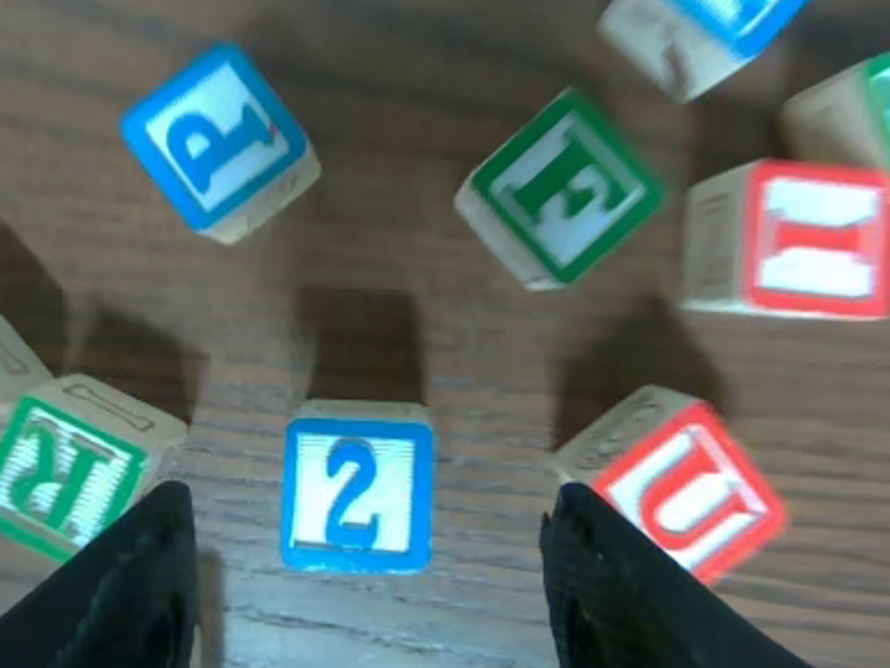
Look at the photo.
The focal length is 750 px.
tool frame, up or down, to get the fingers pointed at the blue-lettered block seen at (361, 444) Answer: It's down.
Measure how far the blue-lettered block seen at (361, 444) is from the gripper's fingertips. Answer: Estimated at 0.054 meters.
